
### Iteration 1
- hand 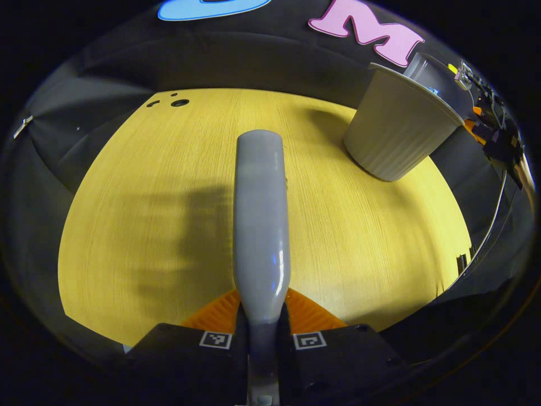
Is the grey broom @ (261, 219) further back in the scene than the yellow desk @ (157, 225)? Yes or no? no
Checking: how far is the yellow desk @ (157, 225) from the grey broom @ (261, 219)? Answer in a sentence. Taking depth into account, the yellow desk @ (157, 225) and the grey broom @ (261, 219) are 168mm apart.
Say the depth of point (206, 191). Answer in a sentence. The range from the camera to point (206, 191) is 236mm.
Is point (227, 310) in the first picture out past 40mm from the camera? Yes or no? yes
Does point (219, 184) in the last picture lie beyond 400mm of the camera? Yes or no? no

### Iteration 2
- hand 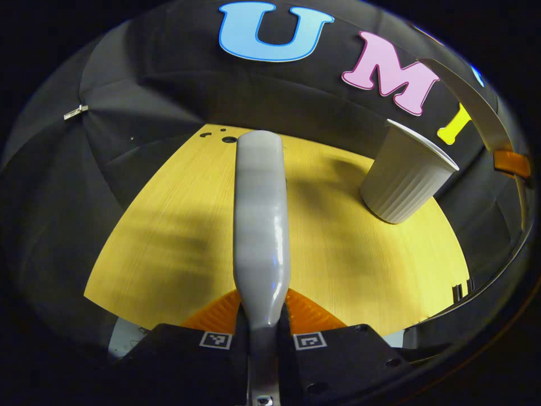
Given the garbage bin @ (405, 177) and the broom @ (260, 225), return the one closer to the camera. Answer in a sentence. Measured from the camera, the closer of the garbage bin @ (405, 177) and the broom @ (260, 225) is the broom.
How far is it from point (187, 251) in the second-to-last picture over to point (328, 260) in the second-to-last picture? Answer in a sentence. Point (328, 260) in the second-to-last picture lies at a distance from point (187, 251) in the second-to-last picture of about 180mm.

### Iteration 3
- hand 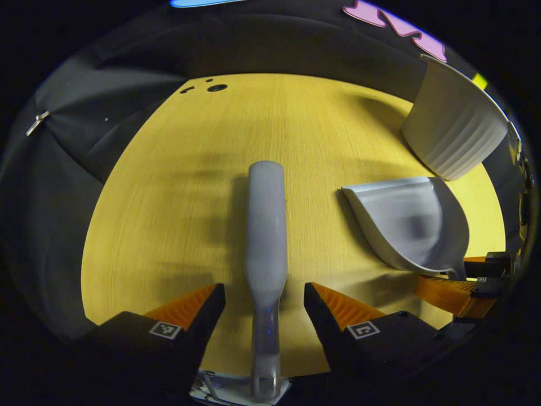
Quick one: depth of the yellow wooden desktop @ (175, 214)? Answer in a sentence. Seen from the camera, the yellow wooden desktop @ (175, 214) lies at a depth of 201mm.
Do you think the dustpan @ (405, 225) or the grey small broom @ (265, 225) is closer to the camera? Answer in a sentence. Of the grey small broom @ (265, 225) and the dustpan @ (405, 225), the one nearer the lens is the grey small broom.
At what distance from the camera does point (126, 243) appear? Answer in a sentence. Looking through the camera, point (126, 243) is about 179mm away.
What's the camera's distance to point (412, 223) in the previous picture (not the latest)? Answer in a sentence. The estimated depth of point (412, 223) in the previous picture (not the latest) from the camera is 450mm.
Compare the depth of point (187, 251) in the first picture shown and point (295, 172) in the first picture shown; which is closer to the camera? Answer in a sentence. For point (187, 251) in the first picture shown versus point (295, 172) in the first picture shown, closer to the camera is point (187, 251) in the first picture shown.
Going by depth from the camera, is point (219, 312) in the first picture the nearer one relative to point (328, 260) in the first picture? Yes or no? yes
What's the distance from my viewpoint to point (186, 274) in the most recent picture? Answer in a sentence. Seen from the camera, point (186, 274) in the most recent picture lies at a depth of 168mm.
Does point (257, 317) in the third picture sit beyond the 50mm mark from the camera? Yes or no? yes
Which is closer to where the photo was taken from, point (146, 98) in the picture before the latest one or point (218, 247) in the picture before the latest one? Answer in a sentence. Between point (146, 98) in the picture before the latest one and point (218, 247) in the picture before the latest one, the one more in the foreground is point (218, 247) in the picture before the latest one.
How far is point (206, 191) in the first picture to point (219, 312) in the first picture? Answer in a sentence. Measured in 3D, the distance from point (206, 191) in the first picture to point (219, 312) in the first picture is 184mm.
